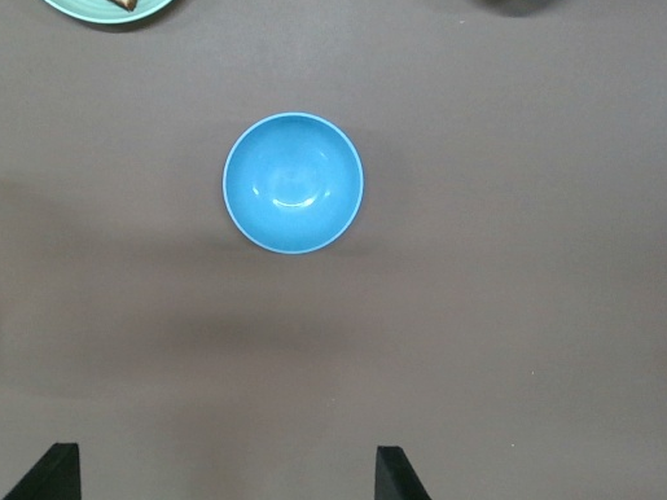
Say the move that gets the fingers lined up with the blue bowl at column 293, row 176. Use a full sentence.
The in-plane displacement between the gripper axis and the blue bowl at column 293, row 176 amounts to 0.042 m right and 0.124 m up.

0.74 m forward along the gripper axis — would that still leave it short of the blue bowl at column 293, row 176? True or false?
false

